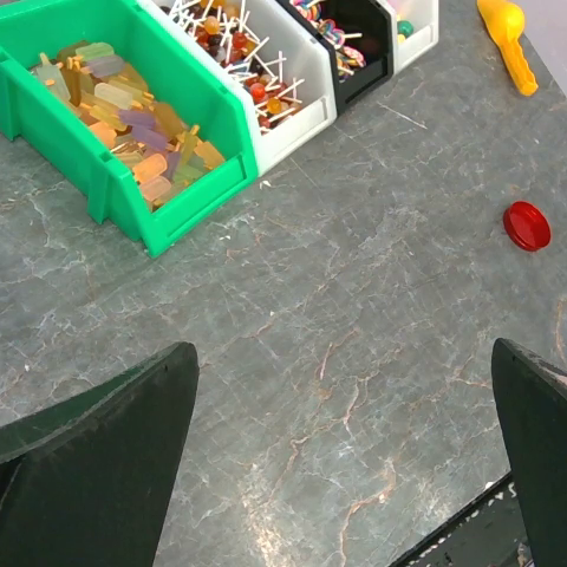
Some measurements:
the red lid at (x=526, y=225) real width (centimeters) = 6
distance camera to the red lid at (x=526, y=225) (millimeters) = 613
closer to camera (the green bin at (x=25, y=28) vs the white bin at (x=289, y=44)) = green bin
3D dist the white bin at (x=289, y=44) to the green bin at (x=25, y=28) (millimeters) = 213
